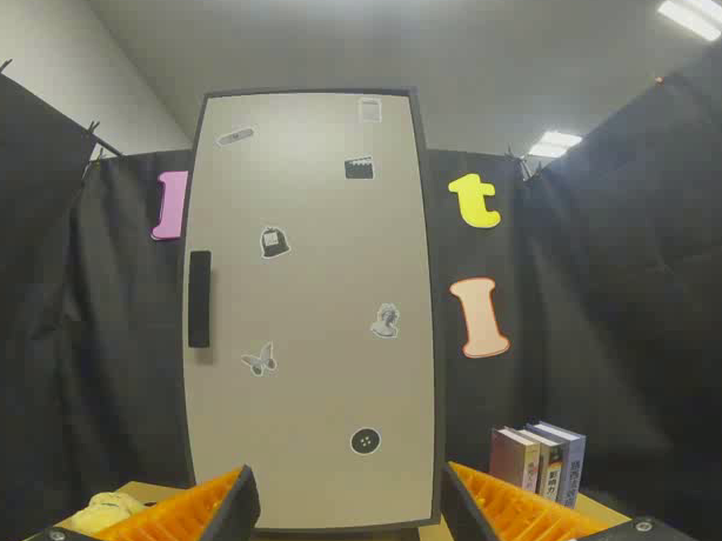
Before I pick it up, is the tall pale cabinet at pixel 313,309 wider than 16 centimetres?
yep

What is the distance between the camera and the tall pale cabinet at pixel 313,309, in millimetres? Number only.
513

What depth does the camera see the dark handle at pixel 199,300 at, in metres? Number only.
0.495

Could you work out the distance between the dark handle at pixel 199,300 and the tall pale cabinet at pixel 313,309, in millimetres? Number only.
158

